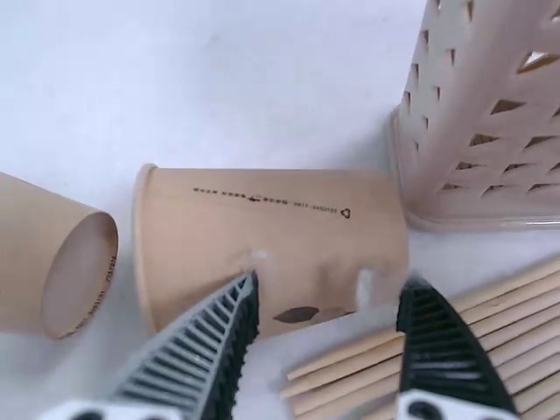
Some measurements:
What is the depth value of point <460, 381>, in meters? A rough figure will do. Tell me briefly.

The camera sees point <460, 381> at a depth of 0.08 meters.

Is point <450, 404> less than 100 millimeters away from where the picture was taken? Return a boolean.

True

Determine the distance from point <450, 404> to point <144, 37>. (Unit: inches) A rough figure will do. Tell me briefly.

Point <450, 404> and point <144, 37> sit about 9 inches from each other.

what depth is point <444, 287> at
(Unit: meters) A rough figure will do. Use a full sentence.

From the viewpoint of this photo, point <444, 287> is 0.17 meters away.

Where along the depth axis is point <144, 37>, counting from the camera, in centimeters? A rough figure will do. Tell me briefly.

The camera sees point <144, 37> at a depth of 24 centimeters.

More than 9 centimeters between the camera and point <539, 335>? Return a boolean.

True

